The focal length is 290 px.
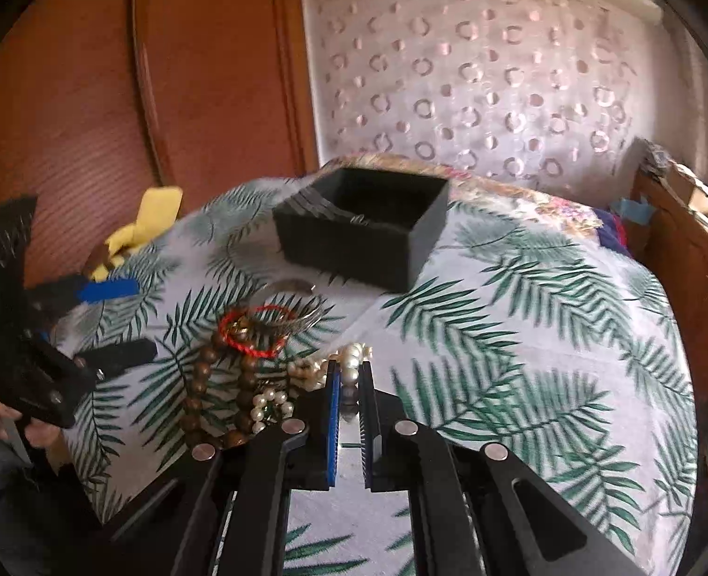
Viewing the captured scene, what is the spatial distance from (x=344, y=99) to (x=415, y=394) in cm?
231.4

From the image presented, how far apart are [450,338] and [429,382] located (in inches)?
1.53

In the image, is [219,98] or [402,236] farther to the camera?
[219,98]

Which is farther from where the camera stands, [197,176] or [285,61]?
[285,61]

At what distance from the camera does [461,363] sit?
6.79 inches

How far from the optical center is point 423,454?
0.211 ft

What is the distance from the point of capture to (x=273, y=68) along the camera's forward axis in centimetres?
97.5

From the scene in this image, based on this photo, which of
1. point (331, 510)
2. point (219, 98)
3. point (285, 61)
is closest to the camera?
point (331, 510)

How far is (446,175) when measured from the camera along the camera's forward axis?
1.24 metres

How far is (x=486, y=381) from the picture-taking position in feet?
0.52

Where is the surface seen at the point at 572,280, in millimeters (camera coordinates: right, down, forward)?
(212, -10, 222)

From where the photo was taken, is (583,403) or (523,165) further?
(523,165)

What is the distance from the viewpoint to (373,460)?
6.9cm

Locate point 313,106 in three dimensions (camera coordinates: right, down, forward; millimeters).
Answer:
(-324, -1496, 2027)

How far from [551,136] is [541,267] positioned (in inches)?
73.33

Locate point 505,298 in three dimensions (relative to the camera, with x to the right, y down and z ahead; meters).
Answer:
(0.124, 0.008, 0.213)

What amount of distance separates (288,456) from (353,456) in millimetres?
79

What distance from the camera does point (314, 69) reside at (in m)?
1.80

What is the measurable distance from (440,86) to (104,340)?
83.42 inches

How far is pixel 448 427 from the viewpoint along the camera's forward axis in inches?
5.55

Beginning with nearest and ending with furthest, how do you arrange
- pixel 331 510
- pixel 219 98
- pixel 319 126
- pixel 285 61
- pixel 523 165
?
pixel 331 510, pixel 219 98, pixel 285 61, pixel 523 165, pixel 319 126

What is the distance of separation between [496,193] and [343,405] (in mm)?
1261

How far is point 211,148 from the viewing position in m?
0.89
